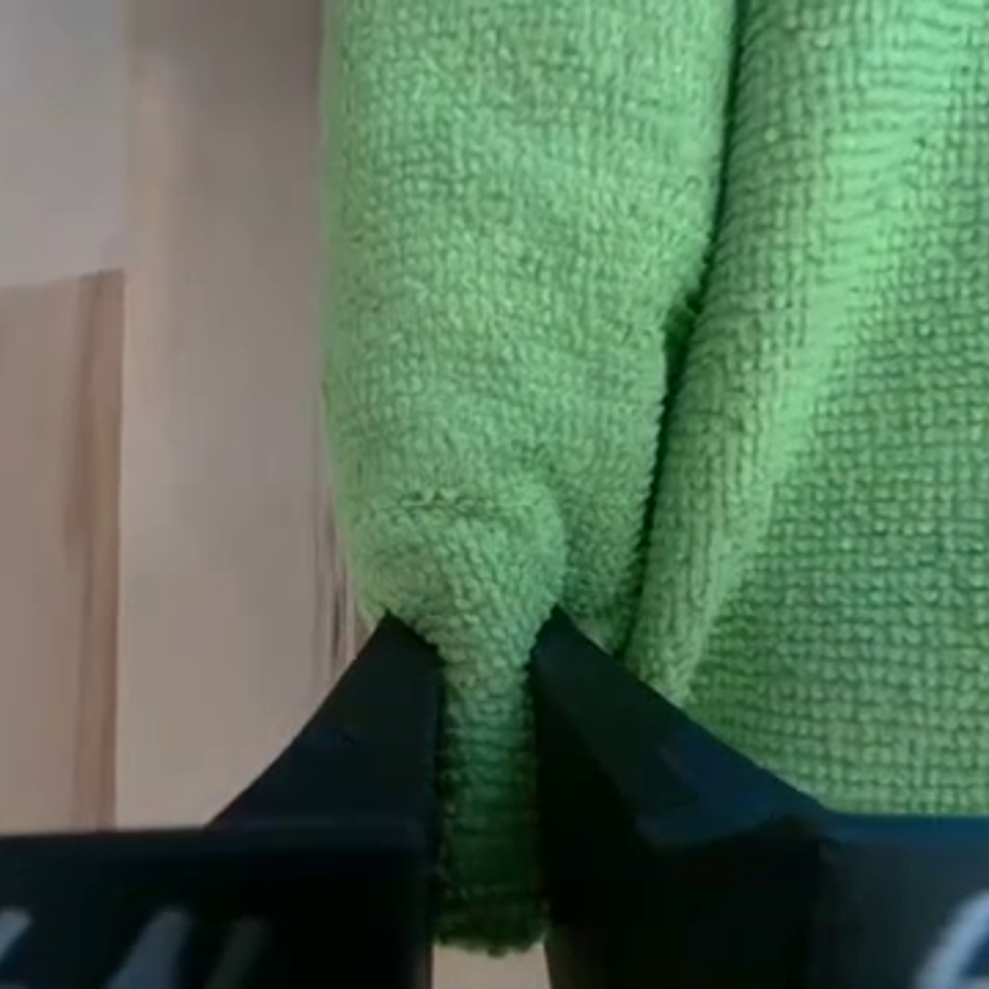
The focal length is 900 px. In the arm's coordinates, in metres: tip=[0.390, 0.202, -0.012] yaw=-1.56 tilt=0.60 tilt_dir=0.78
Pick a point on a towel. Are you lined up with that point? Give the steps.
Towel: at (476, 561)
Spot straight below the gripper: (472, 648)
Gap right in the image ~ 0.003 m
Gap up in the image ~ 0.010 m
Image right, in the arm's axes = (cos(yaw), sin(yaw)) = (cos(-1.56), sin(-1.56)) = (0.011, -1.000)
Image up, in the arm's axes = (-sin(yaw), cos(yaw)) = (1.000, 0.011)
Move = gap right * image right + gap up * image up = 0.003 * (0.011, -1.000) + 0.010 * (1.000, 0.011) = (0.010, -0.003) m
New position = tip + move = (0.390, 0.202) + (0.010, -0.003) = (0.400, 0.199) m
Length of the move = sqrt(0.010**2 + (-0.003)**2) = 0.010 m
Lined up (within 0.02 m)? 0.010 < 0.02, so yes
